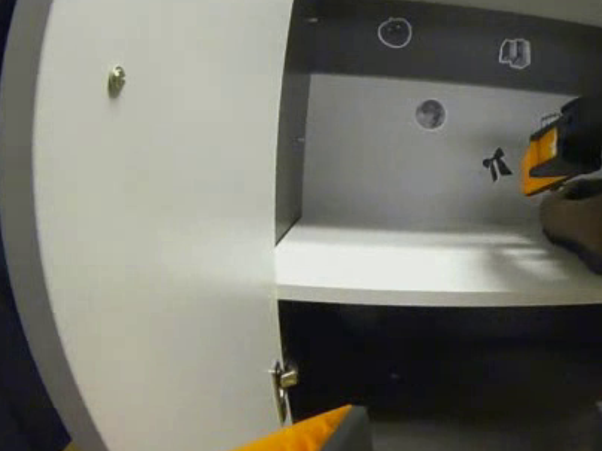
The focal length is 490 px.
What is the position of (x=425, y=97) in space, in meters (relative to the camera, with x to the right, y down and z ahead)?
(0.154, -0.188, 0.578)

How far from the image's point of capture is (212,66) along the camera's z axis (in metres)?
0.219

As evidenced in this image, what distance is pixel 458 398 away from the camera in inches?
19.08

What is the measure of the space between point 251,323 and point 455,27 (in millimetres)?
490

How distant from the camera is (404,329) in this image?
0.646m

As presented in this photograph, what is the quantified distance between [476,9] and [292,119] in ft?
0.989

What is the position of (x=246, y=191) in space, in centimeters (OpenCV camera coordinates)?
(-3.5, -2.3, 29.7)

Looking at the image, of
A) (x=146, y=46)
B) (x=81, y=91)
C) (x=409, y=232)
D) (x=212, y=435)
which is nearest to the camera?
(x=81, y=91)

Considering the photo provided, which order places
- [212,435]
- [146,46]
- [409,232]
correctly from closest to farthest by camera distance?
[146,46]
[212,435]
[409,232]

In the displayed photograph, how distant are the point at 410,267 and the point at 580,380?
11.61 inches

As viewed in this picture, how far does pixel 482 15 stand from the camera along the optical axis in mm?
537

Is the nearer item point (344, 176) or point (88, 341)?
point (88, 341)

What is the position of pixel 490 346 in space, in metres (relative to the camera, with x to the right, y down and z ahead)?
(0.249, 0.194, 0.598)

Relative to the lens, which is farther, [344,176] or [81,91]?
[344,176]

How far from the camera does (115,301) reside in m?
0.157

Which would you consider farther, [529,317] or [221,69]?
[529,317]

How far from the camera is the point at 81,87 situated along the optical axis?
5.01 inches

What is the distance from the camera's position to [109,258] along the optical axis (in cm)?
15.4

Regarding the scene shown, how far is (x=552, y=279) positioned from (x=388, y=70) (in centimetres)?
36.7

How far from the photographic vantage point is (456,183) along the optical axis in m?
0.598

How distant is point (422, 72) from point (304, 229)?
27.2 cm

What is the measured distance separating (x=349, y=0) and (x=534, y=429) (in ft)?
2.051

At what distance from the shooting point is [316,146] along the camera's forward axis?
61.8cm
